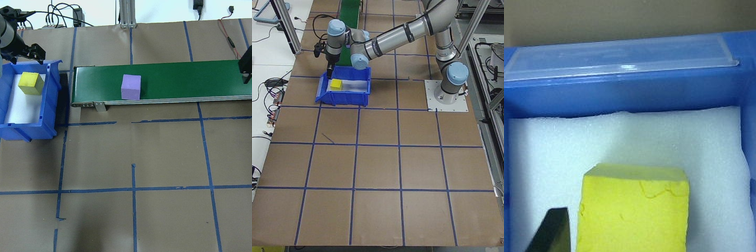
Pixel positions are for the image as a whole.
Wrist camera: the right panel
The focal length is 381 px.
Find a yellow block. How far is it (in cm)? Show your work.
Position in the image: (633, 220)
Opposite edges: (578, 218), (688, 225)
Apparent size = √((688 − 578)² + (225 − 218)²) = 110 px
True size ≈ 6.1 cm
Distance from the camera = focal length × true size / apparent size = 381 × 6.1 / 110 = 21.1 cm
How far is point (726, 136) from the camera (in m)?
0.27
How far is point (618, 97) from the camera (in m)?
0.26
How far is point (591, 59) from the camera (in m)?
0.25
